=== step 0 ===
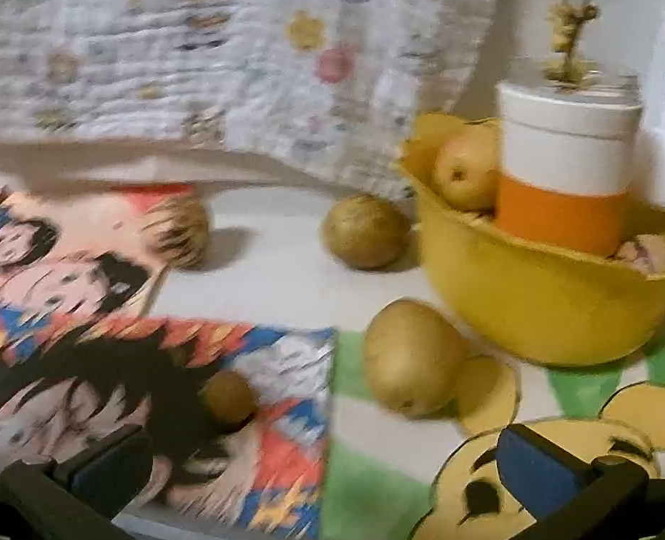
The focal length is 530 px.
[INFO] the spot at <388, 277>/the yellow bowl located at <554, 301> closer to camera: yellow bowl located at <554, 301>
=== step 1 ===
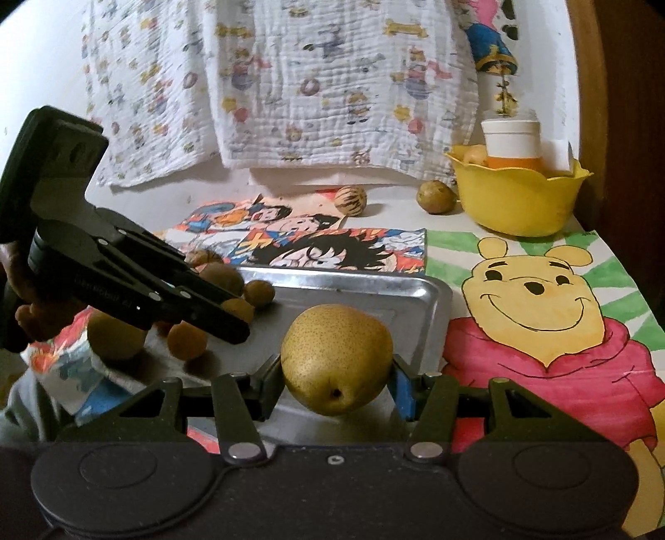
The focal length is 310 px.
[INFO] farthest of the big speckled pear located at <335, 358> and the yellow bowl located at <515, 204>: yellow bowl
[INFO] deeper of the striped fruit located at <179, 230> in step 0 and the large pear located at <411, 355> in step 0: striped fruit
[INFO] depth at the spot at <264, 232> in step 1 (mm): 475
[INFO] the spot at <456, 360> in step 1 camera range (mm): 208
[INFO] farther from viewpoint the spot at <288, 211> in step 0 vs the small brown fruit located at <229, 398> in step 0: spot at <288, 211> in step 0
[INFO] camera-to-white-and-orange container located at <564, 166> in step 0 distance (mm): 252
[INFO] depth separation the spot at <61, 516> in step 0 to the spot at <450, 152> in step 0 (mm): 263
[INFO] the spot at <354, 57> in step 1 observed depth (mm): 407
